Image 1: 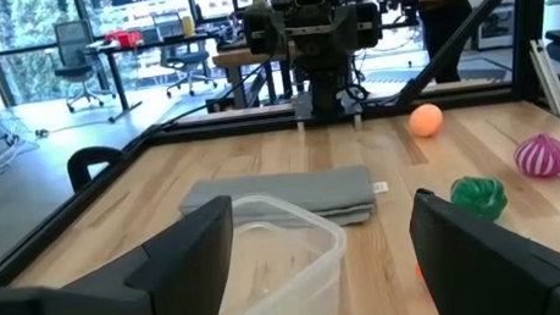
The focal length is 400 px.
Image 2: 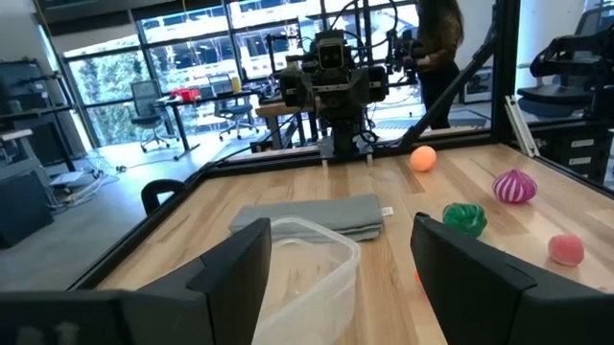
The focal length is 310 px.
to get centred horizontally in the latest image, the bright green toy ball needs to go left.
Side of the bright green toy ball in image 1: right.
